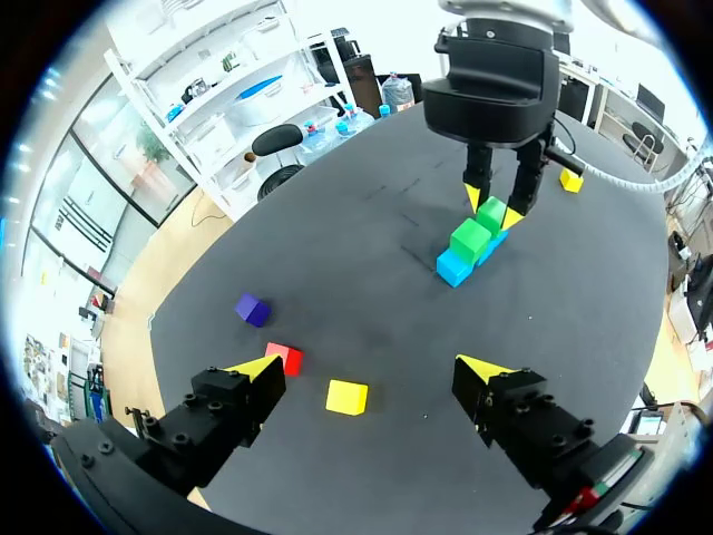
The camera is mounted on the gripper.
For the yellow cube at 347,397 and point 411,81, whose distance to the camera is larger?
Point 411,81 is deeper.

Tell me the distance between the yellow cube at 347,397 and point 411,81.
Around 2260 mm, point to point.

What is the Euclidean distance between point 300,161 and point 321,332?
It's about 1261 mm.

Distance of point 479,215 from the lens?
It's 222 mm away.

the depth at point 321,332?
260 mm from the camera.

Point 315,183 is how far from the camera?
About 389 mm from the camera.

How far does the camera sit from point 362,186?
About 356 mm from the camera.

